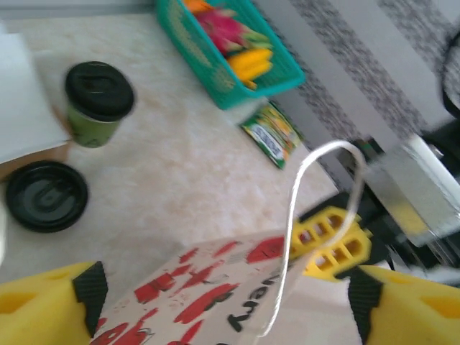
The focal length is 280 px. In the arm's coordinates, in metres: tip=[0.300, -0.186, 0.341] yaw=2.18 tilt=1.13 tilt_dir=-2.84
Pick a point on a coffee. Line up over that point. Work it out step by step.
Coffee: at (99, 100)
Where the gripper would land: (74, 335)
Error right in the picture ≈ -0.057 m (measured in the arm's xy plane; from this camera angle, the point appears right of the landing spot)
Error up in the picture ≈ 0.238 m
Picture right, in the arm's axes = (cos(yaw), sin(yaw)) = (cos(2.18), sin(2.18)) = (-0.572, 0.820)
Picture up, in the arm's axes = (-sin(yaw), cos(yaw)) = (-0.820, -0.572)
Move = error right · picture right + error up · picture up = -0.057 · (-0.572, 0.820) + 0.238 · (-0.820, -0.572) = (-0.163, -0.183) m
New position = tip + move = (0.300, -0.186) + (-0.163, -0.183) = (0.137, -0.369) m
Distance to move = √((-0.163)² + (-0.183)²) = 0.245 m
Already lined up (within 0.02 m)? 0.245 ≥ 0.02, so no
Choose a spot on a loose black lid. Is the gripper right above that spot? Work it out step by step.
Loose black lid: at (47, 195)
Where the gripper would land: (74, 335)
Error right in the picture ≈ -0.077 m
Error up in the picture ≈ 0.151 m
Picture right, in the arm's axes = (cos(yaw), sin(yaw)) = (cos(2.18), sin(2.18)) = (-0.572, 0.820)
Picture up, in the arm's axes = (-sin(yaw), cos(yaw)) = (-0.820, -0.572)
Move = error right · picture right + error up · picture up = -0.077 · (-0.572, 0.820) + 0.151 · (-0.820, -0.572) = (-0.080, -0.150) m
New position = tip + move = (0.300, -0.186) + (-0.080, -0.150) = (0.220, -0.336) m
Distance to move = √((-0.080)² + (-0.150)²) = 0.170 m
Lined up (within 0.02 m)? 0.170 ≥ 0.02, so no
